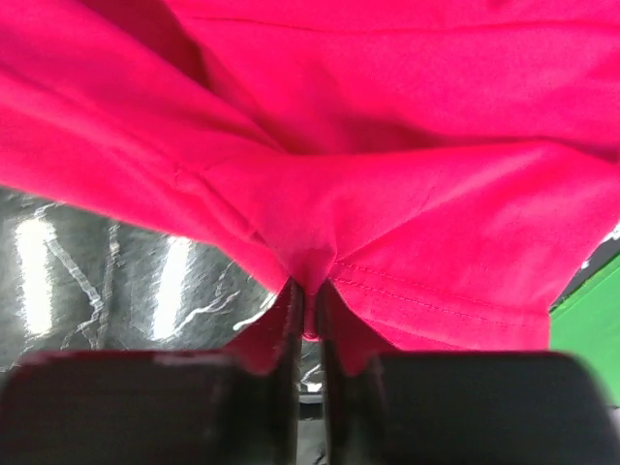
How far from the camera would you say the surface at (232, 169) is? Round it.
0.12 metres

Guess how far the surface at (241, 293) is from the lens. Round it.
0.19 metres

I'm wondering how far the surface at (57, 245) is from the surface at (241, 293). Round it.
0.08 metres

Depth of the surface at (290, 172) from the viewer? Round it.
0.12 metres

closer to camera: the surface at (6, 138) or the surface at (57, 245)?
the surface at (6, 138)

